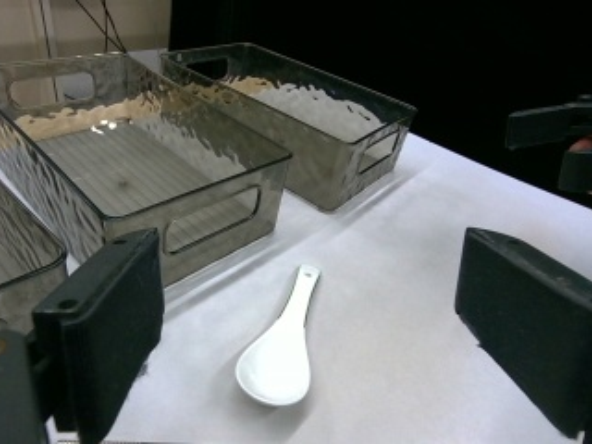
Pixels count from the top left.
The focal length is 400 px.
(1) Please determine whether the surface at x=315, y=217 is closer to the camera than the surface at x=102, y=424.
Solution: no
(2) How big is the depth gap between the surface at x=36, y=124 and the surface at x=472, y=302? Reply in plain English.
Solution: Around 12.0 inches, I think.
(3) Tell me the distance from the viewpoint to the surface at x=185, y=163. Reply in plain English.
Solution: Close to 16.2 inches.
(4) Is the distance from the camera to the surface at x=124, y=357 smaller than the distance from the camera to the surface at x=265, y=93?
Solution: yes
